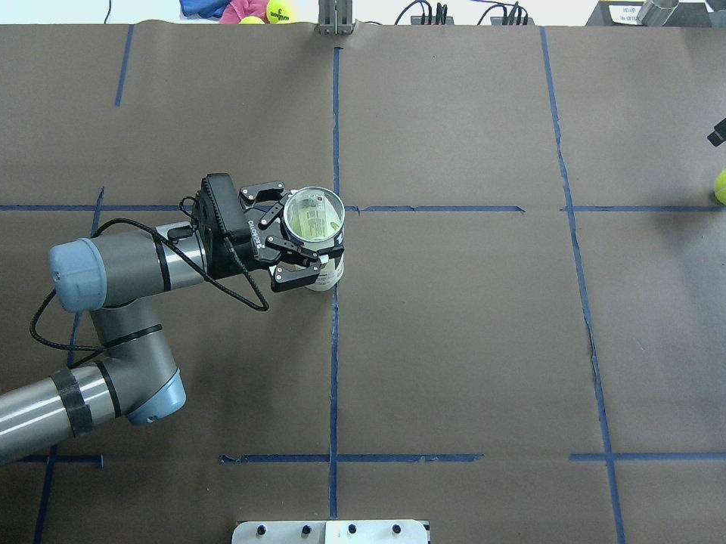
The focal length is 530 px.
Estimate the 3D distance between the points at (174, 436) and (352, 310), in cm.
32.0
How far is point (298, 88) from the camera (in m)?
0.98
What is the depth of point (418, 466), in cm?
75.5
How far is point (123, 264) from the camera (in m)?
0.56
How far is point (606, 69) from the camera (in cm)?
100.8
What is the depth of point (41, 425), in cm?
57.7
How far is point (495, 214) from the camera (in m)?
0.90
